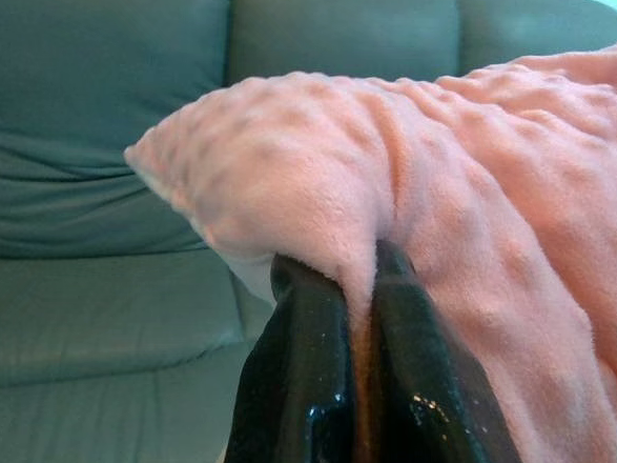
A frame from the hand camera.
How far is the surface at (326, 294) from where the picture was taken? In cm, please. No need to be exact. Roughly 7 cm.
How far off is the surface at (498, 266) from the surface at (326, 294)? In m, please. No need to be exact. They're about 0.05 m apart.
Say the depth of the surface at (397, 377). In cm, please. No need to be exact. It's about 6 cm away.
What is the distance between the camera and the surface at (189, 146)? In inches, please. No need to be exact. The depth is 6 in.
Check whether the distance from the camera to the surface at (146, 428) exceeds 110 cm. No
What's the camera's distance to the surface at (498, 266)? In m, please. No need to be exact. 0.10 m from the camera.
